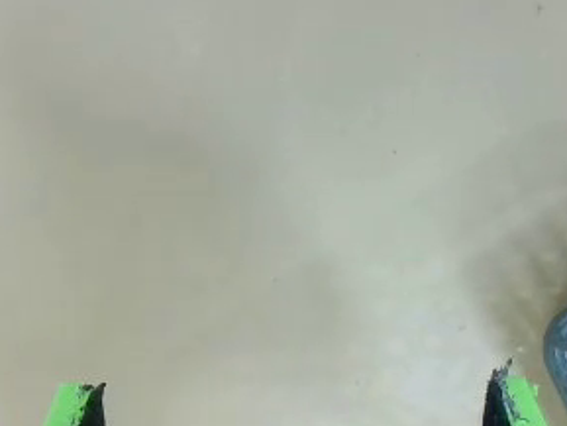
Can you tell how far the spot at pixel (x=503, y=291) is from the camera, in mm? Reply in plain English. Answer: The camera is separated from the spot at pixel (x=503, y=291) by 299 millimetres.
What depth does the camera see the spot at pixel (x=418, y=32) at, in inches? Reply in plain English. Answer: From the viewpoint of this photo, the spot at pixel (x=418, y=32) is 11.8 inches away.
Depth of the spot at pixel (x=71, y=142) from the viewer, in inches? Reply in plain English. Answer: From the lens, the spot at pixel (x=71, y=142) is about 11.3 inches away.
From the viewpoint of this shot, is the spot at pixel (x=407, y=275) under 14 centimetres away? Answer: No.
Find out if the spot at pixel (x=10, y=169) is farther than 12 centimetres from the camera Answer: Yes.
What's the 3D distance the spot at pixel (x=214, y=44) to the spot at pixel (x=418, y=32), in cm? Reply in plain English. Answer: The distance from the spot at pixel (x=214, y=44) to the spot at pixel (x=418, y=32) is 8.9 centimetres.
